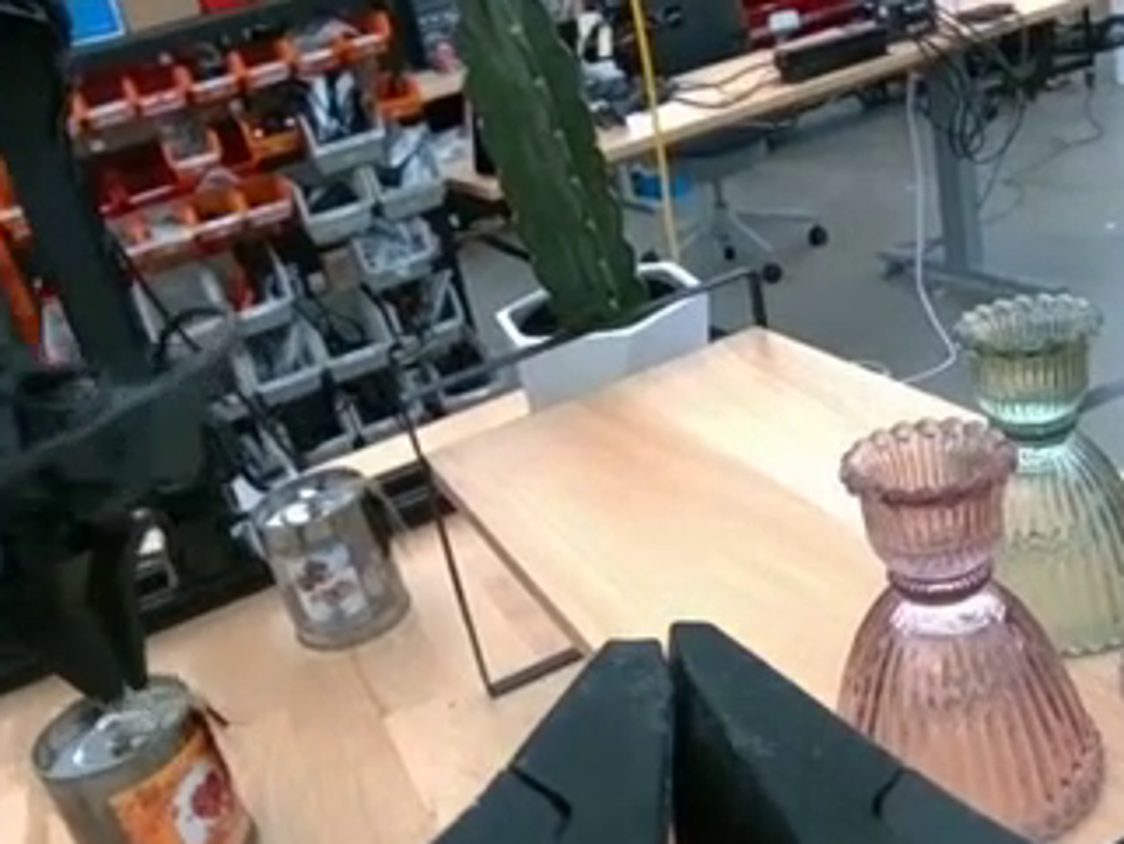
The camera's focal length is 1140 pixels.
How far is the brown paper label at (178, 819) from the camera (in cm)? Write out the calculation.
Actual size ≈ 4.9 cm
Edges: (135, 843), (232, 789)
Size in pixels = √((232 - 135)² + (843 - 789)²) = 111 px
Distance from the camera = focal length × actual size / size in pixels = 1140 × 4.9 / 111 = 50.3 cm
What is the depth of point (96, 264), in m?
0.701
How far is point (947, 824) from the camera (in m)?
0.066
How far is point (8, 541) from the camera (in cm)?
43.9
